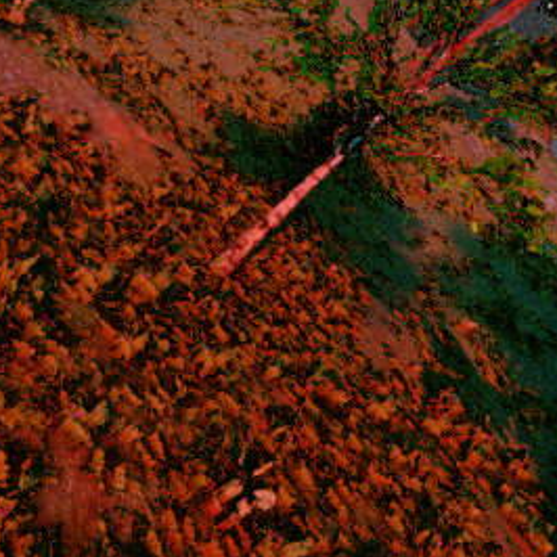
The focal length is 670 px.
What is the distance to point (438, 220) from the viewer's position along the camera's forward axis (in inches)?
891

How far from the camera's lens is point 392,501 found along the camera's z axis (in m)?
9.88

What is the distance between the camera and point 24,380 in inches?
261

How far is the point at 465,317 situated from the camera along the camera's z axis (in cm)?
1850

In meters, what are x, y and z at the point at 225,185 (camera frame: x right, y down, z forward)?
(-1.29, -2.22, 15.18)

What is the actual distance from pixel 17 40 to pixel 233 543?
11.1m

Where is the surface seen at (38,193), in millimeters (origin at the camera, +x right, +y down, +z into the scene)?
(-3454, -1242, 9141)

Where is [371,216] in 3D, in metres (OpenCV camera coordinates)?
(2.67, -2.04, 20.71)

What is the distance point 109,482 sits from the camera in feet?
21.5

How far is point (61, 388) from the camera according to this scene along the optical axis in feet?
22.6

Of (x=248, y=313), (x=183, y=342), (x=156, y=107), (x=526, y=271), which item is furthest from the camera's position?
(x=526, y=271)

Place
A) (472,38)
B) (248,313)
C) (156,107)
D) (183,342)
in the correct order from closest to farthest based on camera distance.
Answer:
1. (183,342)
2. (248,313)
3. (156,107)
4. (472,38)

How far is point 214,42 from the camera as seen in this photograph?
23.1m

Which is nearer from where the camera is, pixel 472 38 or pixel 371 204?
pixel 371 204

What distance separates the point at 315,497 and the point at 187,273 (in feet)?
13.4

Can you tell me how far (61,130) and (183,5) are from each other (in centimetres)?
1485

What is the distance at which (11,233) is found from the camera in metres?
8.11

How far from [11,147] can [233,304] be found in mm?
4622

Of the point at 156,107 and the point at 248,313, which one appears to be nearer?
the point at 248,313

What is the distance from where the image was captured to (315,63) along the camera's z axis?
11.1 metres

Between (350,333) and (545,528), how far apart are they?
14.8 feet

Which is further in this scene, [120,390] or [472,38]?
[472,38]

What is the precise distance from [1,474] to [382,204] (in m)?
17.4
